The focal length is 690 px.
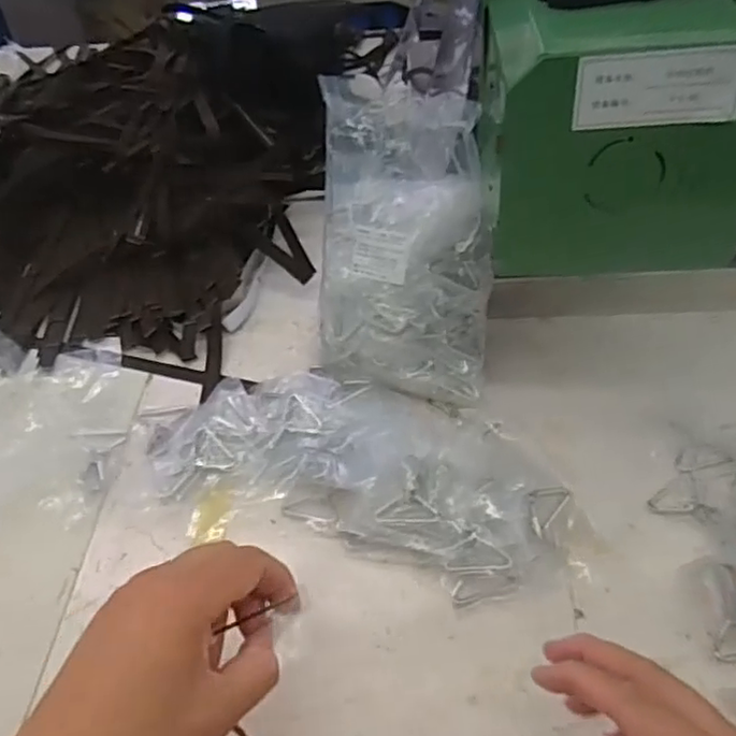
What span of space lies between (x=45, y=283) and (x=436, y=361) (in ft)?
1.460

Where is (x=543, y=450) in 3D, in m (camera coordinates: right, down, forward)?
(0.139, 0.065, 0.547)

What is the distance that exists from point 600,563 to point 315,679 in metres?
0.209

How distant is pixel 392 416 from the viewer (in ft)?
1.793

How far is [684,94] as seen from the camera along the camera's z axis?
36.2 centimetres

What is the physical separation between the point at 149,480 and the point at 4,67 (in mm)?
992

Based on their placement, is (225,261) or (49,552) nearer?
(49,552)

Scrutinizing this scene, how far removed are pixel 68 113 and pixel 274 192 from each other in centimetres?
30.4

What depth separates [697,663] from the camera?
0.434 m

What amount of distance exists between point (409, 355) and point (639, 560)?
0.228 metres

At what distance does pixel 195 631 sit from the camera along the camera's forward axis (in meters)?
0.327

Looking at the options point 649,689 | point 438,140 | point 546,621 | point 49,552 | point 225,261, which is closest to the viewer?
point 649,689

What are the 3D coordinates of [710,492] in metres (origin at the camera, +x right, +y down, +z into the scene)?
(0.252, 0.091, 0.507)

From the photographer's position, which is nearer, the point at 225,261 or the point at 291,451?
the point at 291,451

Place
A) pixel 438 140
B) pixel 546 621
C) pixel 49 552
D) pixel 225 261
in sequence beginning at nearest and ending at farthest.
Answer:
pixel 546 621
pixel 49 552
pixel 438 140
pixel 225 261

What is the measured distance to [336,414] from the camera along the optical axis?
1.833 ft

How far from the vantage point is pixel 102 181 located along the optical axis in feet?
2.513

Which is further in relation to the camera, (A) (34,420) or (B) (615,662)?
(A) (34,420)

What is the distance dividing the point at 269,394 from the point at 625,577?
312 mm

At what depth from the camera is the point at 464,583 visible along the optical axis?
47.4 centimetres

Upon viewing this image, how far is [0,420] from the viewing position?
0.614 m

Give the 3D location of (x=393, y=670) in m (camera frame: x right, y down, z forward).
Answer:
(0.016, 0.192, 0.442)

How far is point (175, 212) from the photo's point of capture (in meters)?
0.721
